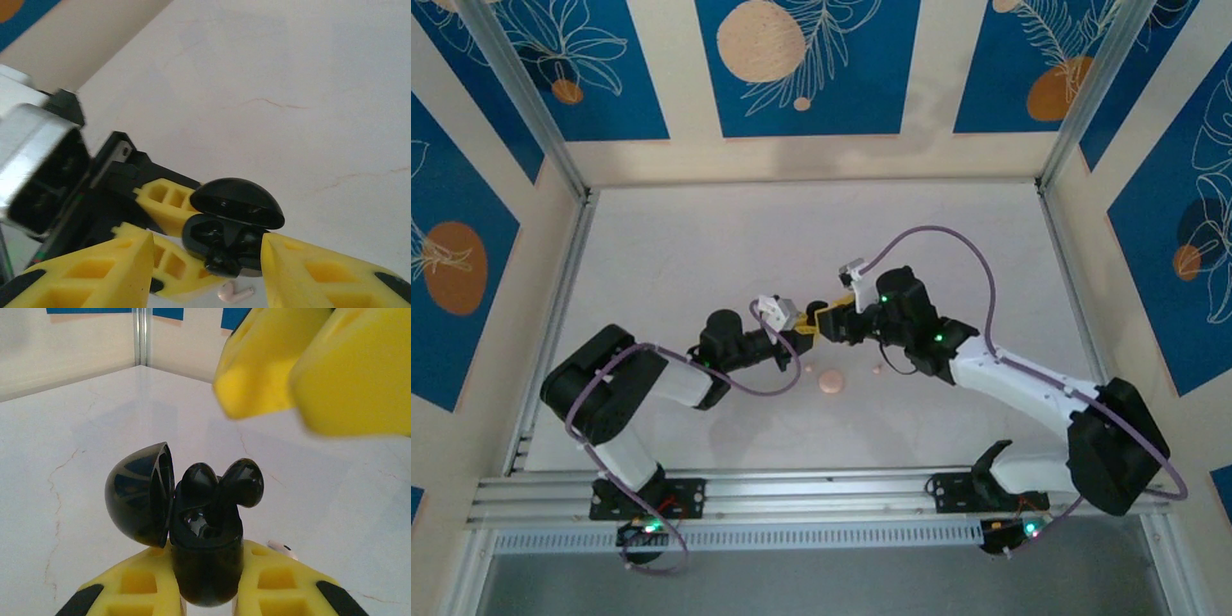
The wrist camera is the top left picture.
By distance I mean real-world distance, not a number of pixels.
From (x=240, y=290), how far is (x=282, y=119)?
0.663ft

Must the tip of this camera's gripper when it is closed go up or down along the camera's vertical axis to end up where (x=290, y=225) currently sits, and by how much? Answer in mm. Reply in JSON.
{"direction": "down", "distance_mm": 37}

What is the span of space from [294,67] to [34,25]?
0.53 m

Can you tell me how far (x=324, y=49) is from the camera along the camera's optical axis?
35.4 centimetres

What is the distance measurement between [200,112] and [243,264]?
0.29 meters

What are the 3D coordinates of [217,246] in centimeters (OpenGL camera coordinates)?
(0.6, -4.4, -12.0)

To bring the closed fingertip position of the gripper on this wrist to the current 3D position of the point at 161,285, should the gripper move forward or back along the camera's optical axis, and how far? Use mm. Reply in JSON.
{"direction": "forward", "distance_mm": 26}

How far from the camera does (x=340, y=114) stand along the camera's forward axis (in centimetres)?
29.3

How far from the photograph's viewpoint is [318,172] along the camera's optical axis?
0.878 ft

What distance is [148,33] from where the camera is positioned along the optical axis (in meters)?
0.58

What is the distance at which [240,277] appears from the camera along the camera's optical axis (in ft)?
0.80

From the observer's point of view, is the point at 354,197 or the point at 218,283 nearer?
the point at 218,283

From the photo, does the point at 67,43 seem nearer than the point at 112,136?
No

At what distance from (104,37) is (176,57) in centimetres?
26.3

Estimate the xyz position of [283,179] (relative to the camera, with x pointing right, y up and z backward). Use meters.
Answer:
(0.087, -0.028, -0.278)

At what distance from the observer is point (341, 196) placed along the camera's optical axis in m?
0.25

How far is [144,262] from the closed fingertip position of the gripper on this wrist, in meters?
0.03

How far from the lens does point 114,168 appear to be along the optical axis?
15.1 cm

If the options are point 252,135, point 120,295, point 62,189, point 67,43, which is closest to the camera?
point 120,295

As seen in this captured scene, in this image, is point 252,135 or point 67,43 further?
point 67,43

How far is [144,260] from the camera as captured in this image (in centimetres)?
8.1

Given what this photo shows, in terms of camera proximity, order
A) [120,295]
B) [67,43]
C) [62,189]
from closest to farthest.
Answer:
[120,295], [62,189], [67,43]

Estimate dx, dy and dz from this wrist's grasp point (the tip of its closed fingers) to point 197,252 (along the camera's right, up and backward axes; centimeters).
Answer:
(-0.4, -1.4, -2.7)

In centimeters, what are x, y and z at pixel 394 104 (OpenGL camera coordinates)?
(20.9, 5.5, -27.5)

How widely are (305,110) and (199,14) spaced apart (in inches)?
14.20

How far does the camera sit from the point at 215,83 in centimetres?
40.3

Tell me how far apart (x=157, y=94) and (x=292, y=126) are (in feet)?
0.81
